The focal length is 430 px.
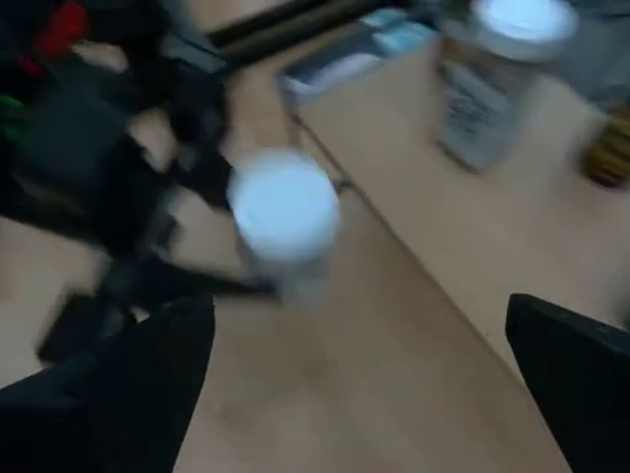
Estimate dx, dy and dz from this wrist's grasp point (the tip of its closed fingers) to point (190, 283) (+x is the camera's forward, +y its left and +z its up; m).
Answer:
(0.119, 0.078, -0.006)

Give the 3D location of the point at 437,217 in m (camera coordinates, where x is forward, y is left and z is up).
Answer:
(0.287, -0.083, 0.013)

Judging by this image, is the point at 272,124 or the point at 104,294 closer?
the point at 104,294

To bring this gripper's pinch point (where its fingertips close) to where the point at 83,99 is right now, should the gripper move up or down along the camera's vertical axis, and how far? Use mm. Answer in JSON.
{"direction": "up", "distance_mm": 80}

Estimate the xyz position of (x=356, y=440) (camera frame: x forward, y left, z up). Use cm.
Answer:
(35.6, -3.5, -17.2)

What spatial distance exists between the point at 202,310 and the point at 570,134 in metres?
0.318

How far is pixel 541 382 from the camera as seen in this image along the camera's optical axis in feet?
0.299

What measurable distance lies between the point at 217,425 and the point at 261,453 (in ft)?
0.152

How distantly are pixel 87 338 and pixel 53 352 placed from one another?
17 mm

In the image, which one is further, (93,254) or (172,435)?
(93,254)

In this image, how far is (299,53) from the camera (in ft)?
1.948

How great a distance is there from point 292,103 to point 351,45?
129 millimetres

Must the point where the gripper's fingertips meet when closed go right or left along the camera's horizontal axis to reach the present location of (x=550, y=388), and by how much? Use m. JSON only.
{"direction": "right", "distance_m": 0.038}

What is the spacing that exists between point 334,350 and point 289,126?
281 millimetres

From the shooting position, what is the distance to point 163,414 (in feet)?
0.263

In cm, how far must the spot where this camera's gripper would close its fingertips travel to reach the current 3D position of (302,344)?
30.2

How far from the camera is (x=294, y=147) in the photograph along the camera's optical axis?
20.19 inches

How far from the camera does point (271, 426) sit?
0.366 meters

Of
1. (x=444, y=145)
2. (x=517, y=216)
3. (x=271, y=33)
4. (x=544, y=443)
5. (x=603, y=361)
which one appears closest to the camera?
(x=603, y=361)

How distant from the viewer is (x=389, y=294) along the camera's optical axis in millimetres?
417

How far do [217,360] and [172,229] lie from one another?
0.611 ft

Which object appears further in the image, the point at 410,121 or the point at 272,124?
the point at 272,124

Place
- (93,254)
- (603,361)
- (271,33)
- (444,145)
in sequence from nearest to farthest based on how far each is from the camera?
(603,361)
(444,145)
(93,254)
(271,33)

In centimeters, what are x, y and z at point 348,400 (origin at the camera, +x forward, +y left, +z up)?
(37.2, -2.9, -14.3)

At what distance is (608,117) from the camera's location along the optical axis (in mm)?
270

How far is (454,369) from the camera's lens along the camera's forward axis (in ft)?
1.244

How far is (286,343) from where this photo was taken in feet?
1.312
